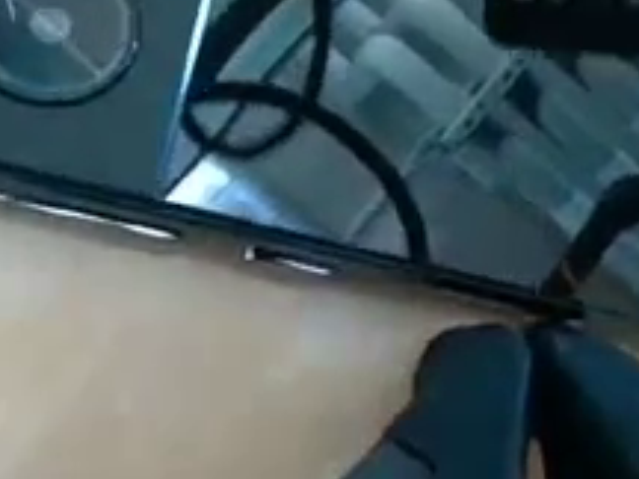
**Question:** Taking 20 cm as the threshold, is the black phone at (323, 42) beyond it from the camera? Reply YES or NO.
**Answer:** NO

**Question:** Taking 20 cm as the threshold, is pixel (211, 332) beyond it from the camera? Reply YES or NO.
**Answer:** NO

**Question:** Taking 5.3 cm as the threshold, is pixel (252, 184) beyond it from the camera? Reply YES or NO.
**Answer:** YES

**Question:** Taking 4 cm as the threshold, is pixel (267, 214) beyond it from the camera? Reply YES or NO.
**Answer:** YES

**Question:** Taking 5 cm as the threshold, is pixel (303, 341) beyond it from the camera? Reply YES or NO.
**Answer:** YES

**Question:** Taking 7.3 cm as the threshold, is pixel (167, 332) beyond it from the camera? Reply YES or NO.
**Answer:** YES

